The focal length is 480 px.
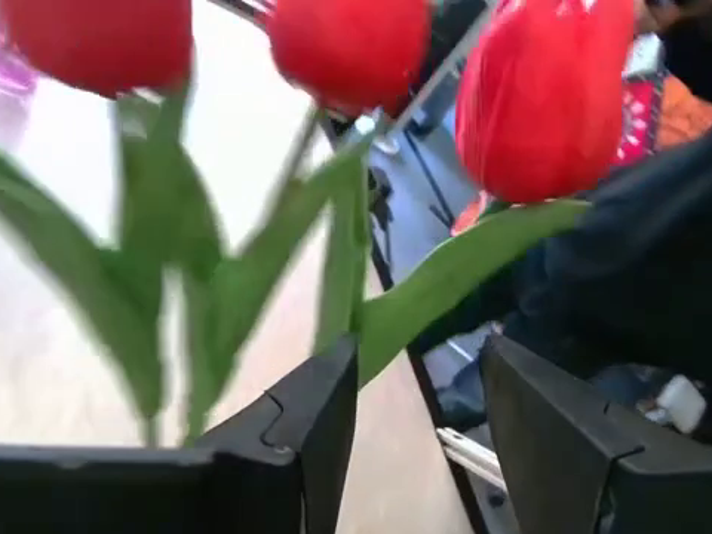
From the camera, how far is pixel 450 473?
0.428 m

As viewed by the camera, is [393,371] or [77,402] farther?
[393,371]

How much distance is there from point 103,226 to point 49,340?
4.20 inches

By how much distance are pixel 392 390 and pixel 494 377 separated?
14.53 inches

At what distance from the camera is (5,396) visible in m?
0.271

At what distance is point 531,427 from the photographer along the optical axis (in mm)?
75

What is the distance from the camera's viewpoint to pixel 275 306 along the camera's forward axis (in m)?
0.428

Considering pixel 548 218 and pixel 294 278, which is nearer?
pixel 548 218

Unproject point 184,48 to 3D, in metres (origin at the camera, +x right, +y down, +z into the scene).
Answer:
(-0.035, -0.045, 0.100)

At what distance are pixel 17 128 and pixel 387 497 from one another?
0.414 metres

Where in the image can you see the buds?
(537, 89)

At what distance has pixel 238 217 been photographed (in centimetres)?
47.0

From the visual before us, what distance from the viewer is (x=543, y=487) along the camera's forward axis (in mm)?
71

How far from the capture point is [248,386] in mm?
363

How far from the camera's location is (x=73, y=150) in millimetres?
404

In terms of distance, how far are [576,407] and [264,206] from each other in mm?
460

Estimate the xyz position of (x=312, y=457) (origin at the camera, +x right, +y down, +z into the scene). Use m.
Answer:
(-0.006, 0.026, 0.065)

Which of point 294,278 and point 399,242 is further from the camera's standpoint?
point 399,242
